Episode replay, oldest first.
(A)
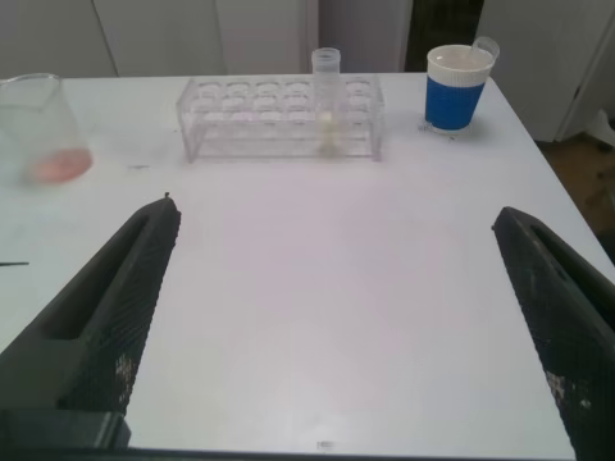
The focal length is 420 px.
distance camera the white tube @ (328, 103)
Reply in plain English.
Measured from the camera, the white tube @ (328, 103) is 19 inches away.
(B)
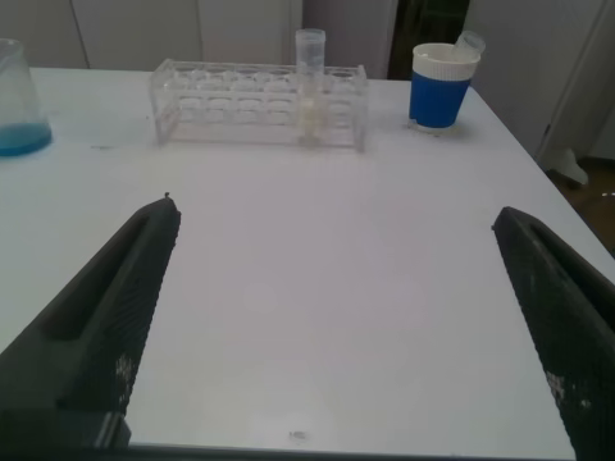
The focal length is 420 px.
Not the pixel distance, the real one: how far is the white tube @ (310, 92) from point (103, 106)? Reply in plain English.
The actual distance between the white tube @ (310, 92) and point (103, 106) is close to 12 inches.
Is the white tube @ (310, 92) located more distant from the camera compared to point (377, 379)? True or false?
True
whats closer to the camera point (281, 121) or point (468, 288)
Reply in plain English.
Looking at point (281, 121) and point (468, 288), what sits nearer the lens is point (468, 288).
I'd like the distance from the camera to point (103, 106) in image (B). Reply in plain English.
From where the picture was taken, point (103, 106) in image (B) is about 22 inches away.
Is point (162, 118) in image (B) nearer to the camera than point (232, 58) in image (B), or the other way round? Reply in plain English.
Comparing point (232, 58) in image (B) and point (162, 118) in image (B), the smaller distance from the camera belongs to point (162, 118) in image (B).
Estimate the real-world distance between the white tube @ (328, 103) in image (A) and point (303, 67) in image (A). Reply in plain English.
The distance from the white tube @ (328, 103) in image (A) to point (303, 67) in image (A) is 29 inches.
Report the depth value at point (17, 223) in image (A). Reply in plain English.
Point (17, 223) in image (A) sits 18 inches from the camera.
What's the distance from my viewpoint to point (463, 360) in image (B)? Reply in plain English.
The estimated depth of point (463, 360) in image (B) from the camera is 11 inches.
